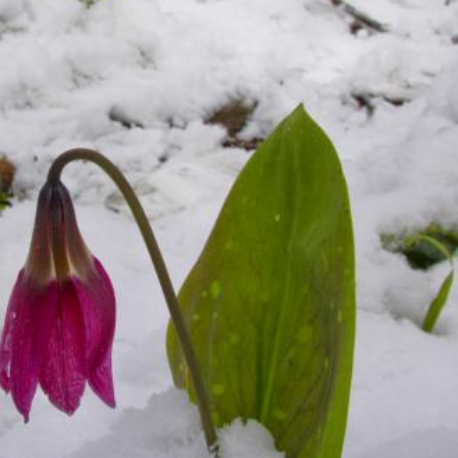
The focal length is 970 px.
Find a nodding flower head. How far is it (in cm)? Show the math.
Location: (57, 313)
Opposite edges: (57, 405), (60, 183)
Size in the image = √((60 − 57)² + (405 − 183)²) = 222 px
True size ≈ 4.8 cm
Depth = focal length × true size / size in the image = 970 × 4.8 / 222 = 21.0 cm
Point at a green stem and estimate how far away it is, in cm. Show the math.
Location: (159, 273)
Opposite edges: (92, 151), (217, 457)
Size in the image = √((217 − 92)² + (457 − 151)²) = 331 px
True size ≈ 7.1 cm
Depth = focal length × true size / size in the image = 970 × 7.1 / 331 = 20.8 cm
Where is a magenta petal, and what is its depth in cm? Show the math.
Location: (99, 330)
Opposite edges: (95, 258), (103, 401)
Size in the image = √((103 − 95)² + (401 − 258)²) = 143 px
True size ≈ 3.2 cm
Depth = focal length × true size / size in the image = 970 × 3.2 / 143 = 21.7 cm
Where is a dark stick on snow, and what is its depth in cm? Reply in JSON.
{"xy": [345, 7], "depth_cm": 68.6}
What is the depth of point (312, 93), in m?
0.533
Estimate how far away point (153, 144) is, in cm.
47.5
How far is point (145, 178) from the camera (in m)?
0.445
